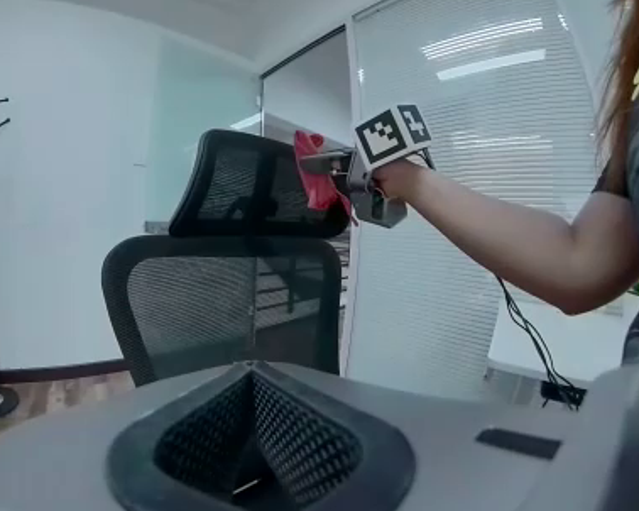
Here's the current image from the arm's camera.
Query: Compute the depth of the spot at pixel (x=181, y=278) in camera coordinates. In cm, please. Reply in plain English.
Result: From the viewpoint of this photo, the spot at pixel (x=181, y=278) is 37.2 centimetres away.
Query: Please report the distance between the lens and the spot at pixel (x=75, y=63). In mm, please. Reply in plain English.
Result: From where the picture was taken, the spot at pixel (x=75, y=63) is about 827 millimetres away.
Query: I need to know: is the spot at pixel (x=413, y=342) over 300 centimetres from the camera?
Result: No
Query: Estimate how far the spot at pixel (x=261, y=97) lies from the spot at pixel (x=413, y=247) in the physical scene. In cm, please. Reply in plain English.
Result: In the real scene, the spot at pixel (x=413, y=247) and the spot at pixel (x=261, y=97) are separated by 171.2 centimetres, point to point.
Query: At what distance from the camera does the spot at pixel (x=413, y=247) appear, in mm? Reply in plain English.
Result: The distance from the camera to the spot at pixel (x=413, y=247) is 1264 millimetres.
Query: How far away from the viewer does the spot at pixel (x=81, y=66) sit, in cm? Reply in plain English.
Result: The spot at pixel (x=81, y=66) has a depth from the camera of 86.5 centimetres.
